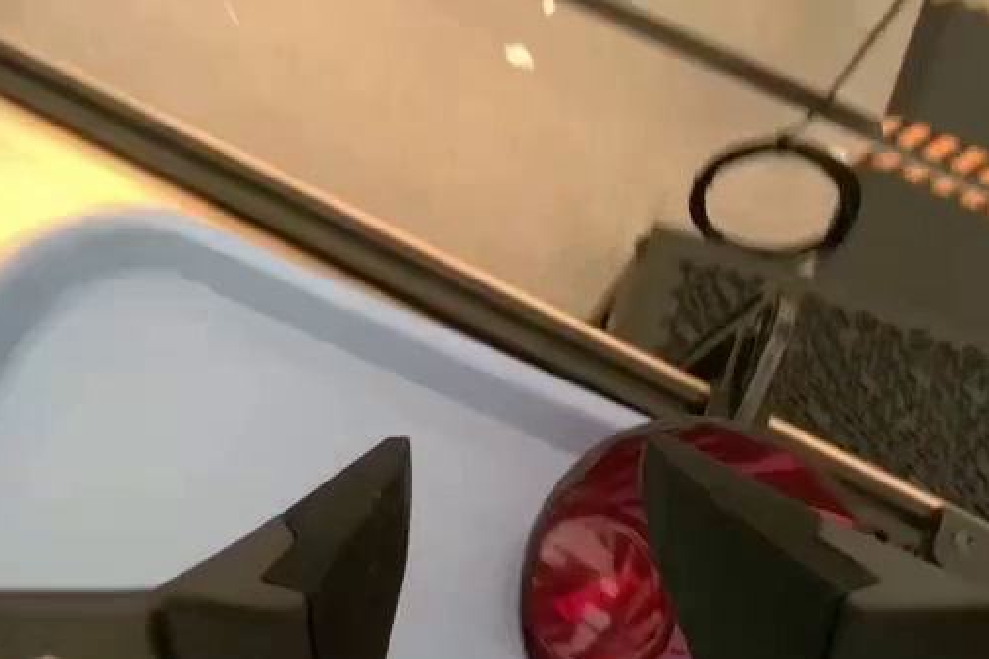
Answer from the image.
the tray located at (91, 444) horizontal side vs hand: Left
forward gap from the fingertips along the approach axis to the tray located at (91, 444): 0.126 meters
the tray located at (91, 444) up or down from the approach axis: Down
